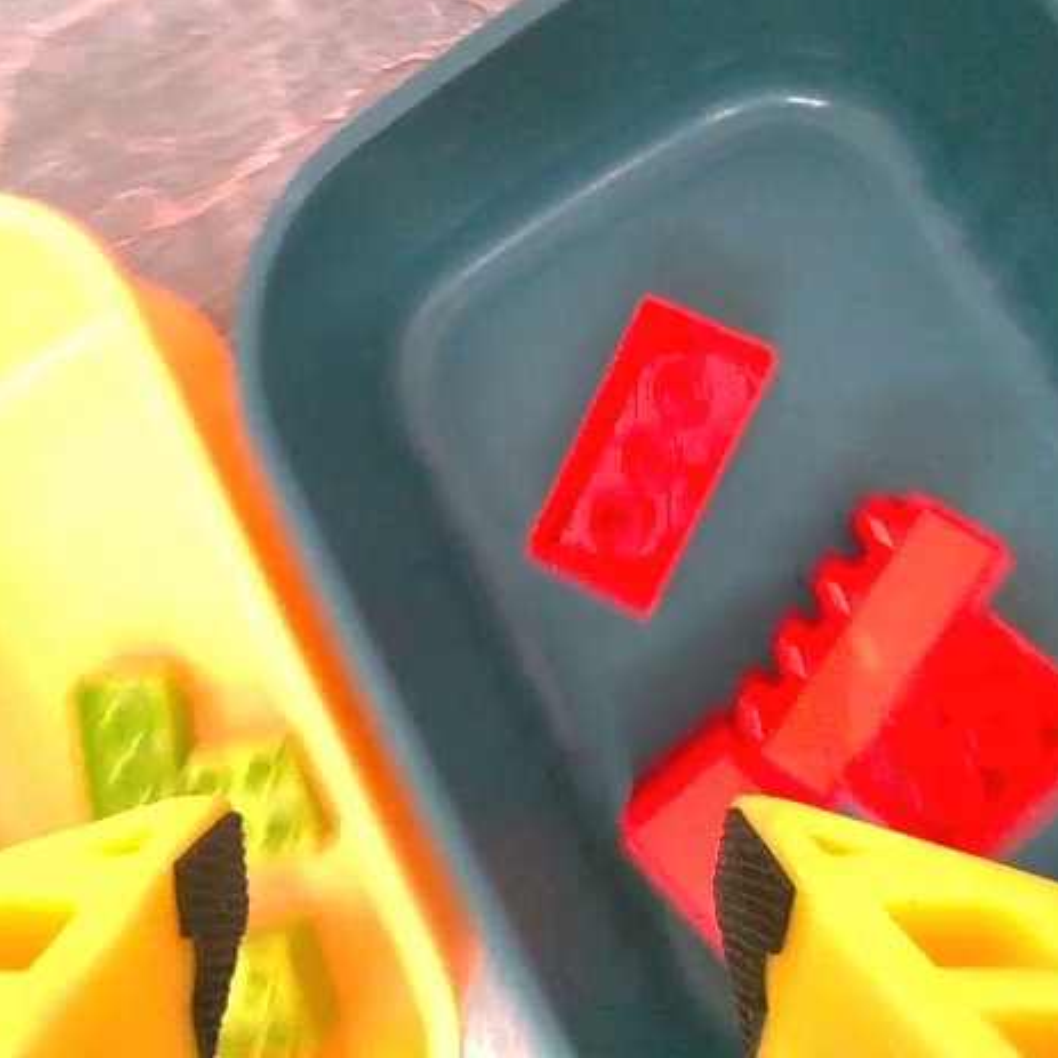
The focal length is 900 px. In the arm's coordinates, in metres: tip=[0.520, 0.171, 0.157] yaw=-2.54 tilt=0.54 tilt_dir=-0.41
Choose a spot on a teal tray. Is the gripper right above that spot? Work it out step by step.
Teal tray: pixel (348, 462)
Going straight down, the gripper lands at: (644, 642)
Error right in the picture ≈ -0.061 m
Error up in the picture ≈ 0.044 m
Picture right, in the arm's axes = (cos(yaw), sin(yaw)) = (cos(-2.54), sin(-2.54)) = (-0.824, -0.566)
Picture up, in the arm's axes = (-sin(yaw), cos(yaw)) = (0.566, -0.824)
Move = error right × picture right + error up × picture up = -0.061 × (-0.824, -0.566) + 0.044 × (0.566, -0.824) = (0.075, -0.002) m
Goal = tip + move = (0.520, 0.171) + (0.075, -0.002) = (0.595, 0.169) m
Distance to move = √(0.075² + (-0.002)²) = 0.075 m
Lined up (within 0.02 m)? 0.075 ≥ 0.02, so no
